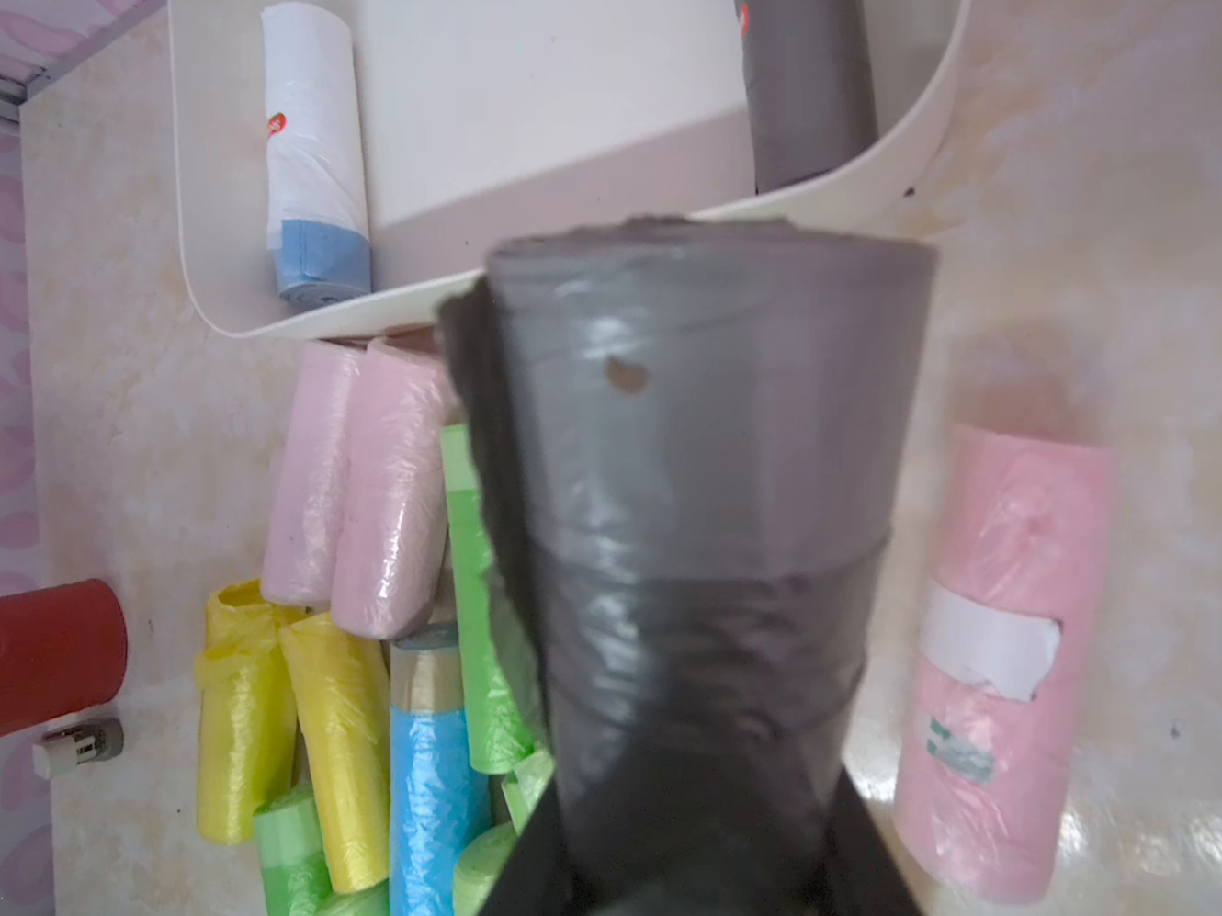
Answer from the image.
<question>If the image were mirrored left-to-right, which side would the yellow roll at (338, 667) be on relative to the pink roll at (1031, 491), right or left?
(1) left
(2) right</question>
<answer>2</answer>
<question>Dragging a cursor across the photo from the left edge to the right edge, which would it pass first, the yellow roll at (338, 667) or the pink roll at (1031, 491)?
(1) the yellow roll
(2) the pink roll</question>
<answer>1</answer>
